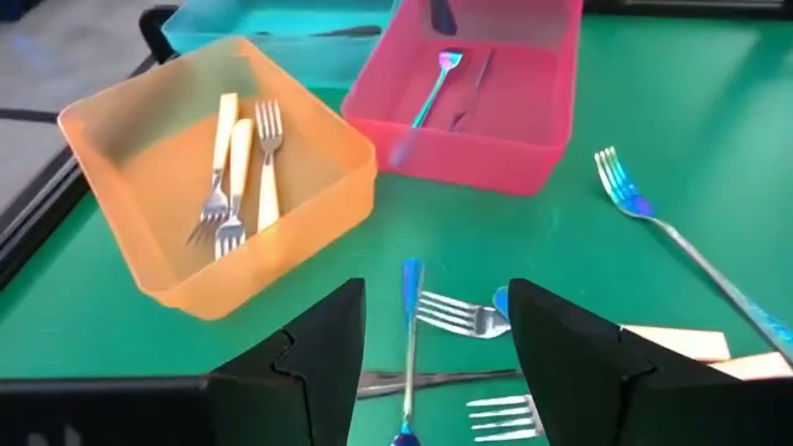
1. If the robot was trying to centre the cream-handled fork at (x=240, y=134), did its aim overshoot to the left?
no
2. Suppose something hits the shiny iridescent blue fork at (x=626, y=197) on the side opposite the cream-handled fork at (x=240, y=134). Does the shiny iridescent blue fork at (x=626, y=197) move right or left in the image?
left
